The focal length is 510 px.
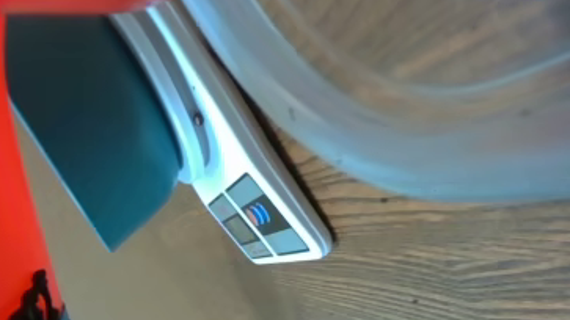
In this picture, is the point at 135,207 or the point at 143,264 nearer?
the point at 135,207

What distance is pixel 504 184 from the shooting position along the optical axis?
0.491 feet

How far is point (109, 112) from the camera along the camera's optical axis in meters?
0.261

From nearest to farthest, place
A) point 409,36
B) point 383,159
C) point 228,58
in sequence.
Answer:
point 409,36
point 383,159
point 228,58

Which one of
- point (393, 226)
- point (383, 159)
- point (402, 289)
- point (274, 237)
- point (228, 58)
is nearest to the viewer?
point (383, 159)

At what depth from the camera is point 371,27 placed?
0.551 feet

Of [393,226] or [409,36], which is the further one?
[393,226]

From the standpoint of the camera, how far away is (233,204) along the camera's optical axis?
342mm

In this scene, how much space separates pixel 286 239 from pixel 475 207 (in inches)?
5.86

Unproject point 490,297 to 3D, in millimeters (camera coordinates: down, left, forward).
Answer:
(51, -76, 184)

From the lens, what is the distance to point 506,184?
149 millimetres

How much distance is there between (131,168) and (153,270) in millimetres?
861

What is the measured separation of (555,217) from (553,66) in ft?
0.147

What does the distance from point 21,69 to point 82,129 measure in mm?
37

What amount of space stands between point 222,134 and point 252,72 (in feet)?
0.125

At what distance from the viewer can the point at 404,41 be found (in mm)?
158

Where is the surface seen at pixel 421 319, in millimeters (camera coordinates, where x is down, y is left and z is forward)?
(77, -66, 240)

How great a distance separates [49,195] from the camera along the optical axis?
3.372 ft

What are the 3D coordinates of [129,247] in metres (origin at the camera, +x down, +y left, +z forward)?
(0.185, 0.328, 1.067)

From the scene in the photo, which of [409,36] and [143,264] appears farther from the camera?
[143,264]

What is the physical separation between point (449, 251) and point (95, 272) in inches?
38.59

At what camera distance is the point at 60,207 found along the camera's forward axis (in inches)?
40.62

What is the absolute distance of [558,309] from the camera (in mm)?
156
